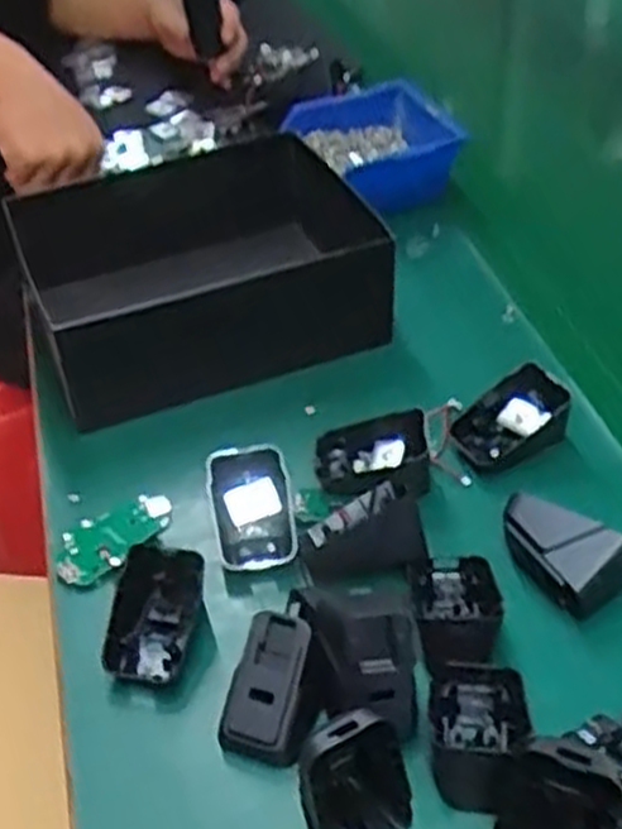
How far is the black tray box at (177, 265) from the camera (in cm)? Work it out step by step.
Endpoints: (41, 329), (388, 228)
True size ≈ 26.5 cm
Size in pixels = √((388 − 41)² + (329 − 228)²) = 361 px
Focal length ≈ 1020 px
Distance = focal length × true size ÷ size in pixels = 1020 × 26.5 ÷ 361 = 74.9 cm
